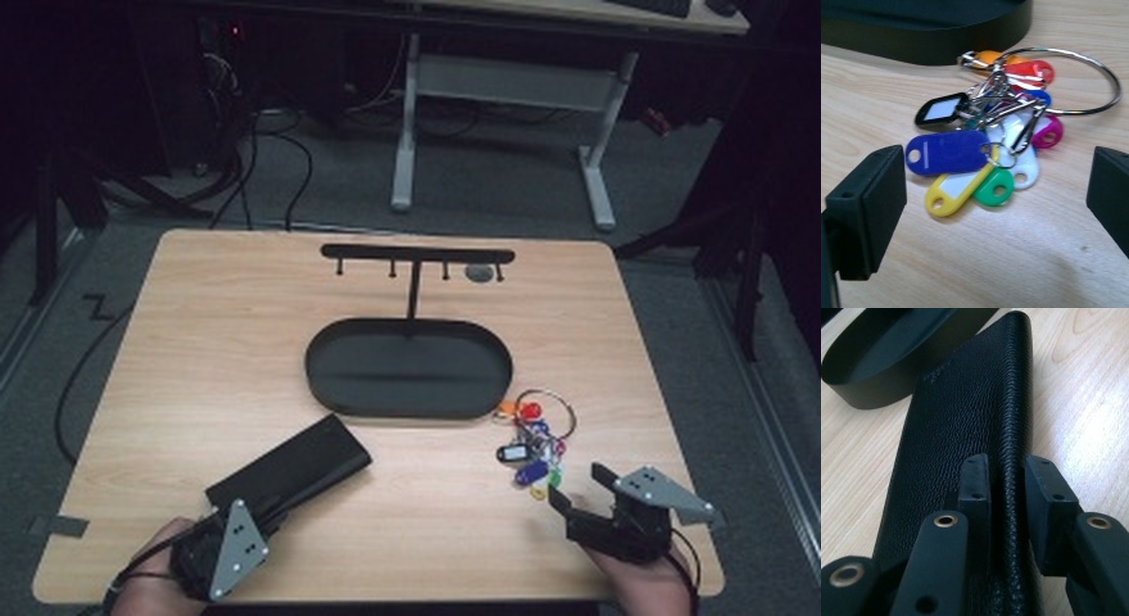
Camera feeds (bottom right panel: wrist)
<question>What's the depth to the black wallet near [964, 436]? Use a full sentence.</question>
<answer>Measured from the camera, the black wallet near [964, 436] is 153 mm away.</answer>
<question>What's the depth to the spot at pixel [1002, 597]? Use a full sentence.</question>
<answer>Measured from the camera, the spot at pixel [1002, 597] is 81 mm away.</answer>
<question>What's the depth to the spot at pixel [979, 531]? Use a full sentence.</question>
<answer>Measured from the camera, the spot at pixel [979, 531] is 78 mm away.</answer>
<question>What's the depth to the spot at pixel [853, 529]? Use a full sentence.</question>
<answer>Measured from the camera, the spot at pixel [853, 529] is 182 mm away.</answer>
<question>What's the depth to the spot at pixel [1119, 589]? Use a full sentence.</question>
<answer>Measured from the camera, the spot at pixel [1119, 589] is 50 mm away.</answer>
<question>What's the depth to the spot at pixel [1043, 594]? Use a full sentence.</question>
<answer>Measured from the camera, the spot at pixel [1043, 594] is 96 mm away.</answer>
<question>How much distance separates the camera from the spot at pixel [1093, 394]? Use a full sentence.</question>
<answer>The depth of the spot at pixel [1093, 394] is 160 mm.</answer>
